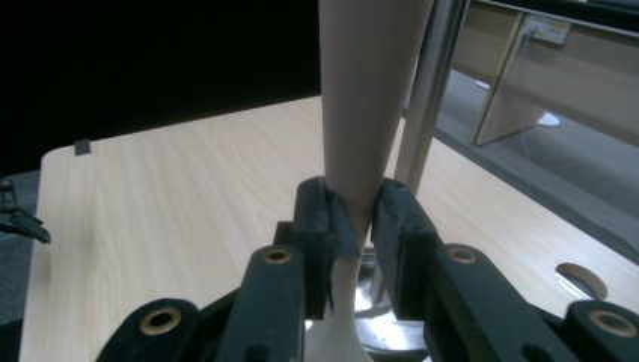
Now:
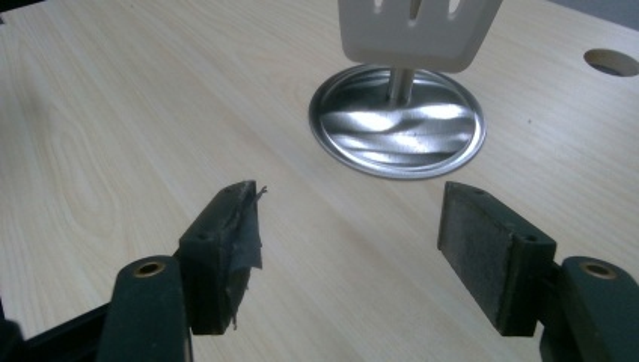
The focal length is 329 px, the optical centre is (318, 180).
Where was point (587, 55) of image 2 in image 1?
[559, 266]
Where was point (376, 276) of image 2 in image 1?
out of view
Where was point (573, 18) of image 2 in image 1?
[552, 224]
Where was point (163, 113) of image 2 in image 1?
[186, 267]
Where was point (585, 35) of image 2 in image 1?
[557, 243]
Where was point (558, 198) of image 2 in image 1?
out of view
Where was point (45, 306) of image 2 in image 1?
out of view
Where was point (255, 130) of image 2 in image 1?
hidden
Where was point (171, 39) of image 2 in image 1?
[209, 190]
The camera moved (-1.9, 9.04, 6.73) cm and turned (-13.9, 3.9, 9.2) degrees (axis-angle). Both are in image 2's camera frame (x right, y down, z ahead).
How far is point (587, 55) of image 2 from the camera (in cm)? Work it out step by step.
Match in image 1: (559, 266)
Lens distortion: small
With the camera's turn undone = (559, 266) rotated by (13.9, -3.9, -9.2) degrees = (526, 148)
Shift in y = 148 − 55 = 93 px
Pixels from centre = 148 − 180 = -32 px
Depth = (focal length × move down − pixels from centre × move ahead) ÷ shift = (329 × 9.04 − (-32) × 6.73) ÷ 93 = (2974.16 − (-215.36)) ÷ 93 = 3189.52 ÷ 93 = 34.3 cm
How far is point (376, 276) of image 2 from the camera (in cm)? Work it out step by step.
Match in image 1: out of view, so can't triangulate
Depth by eye ≈ 19.7 cm
